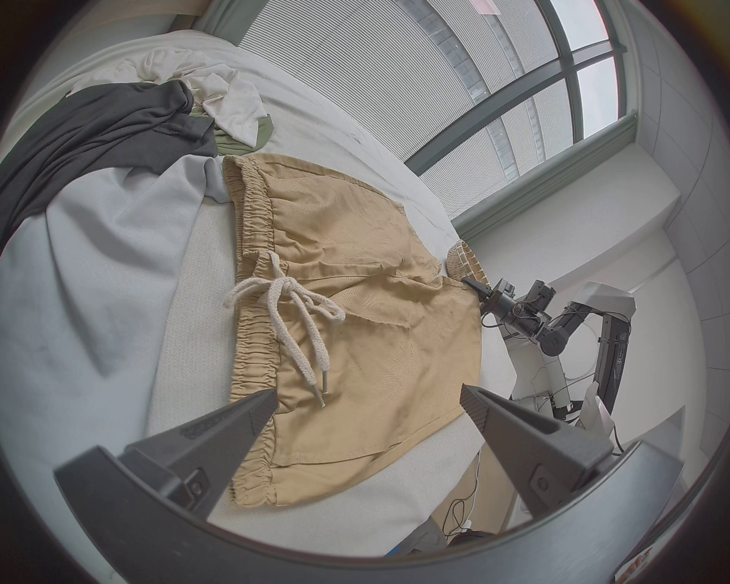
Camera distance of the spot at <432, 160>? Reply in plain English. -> About 1.205 metres.
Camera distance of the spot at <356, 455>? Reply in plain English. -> About 0.143 metres.
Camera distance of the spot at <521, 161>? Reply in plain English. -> About 1.213 metres.
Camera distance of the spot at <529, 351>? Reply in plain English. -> About 1.961 metres.
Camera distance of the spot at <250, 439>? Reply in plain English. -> About 0.063 metres.
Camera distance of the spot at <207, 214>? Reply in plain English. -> About 0.151 metres.
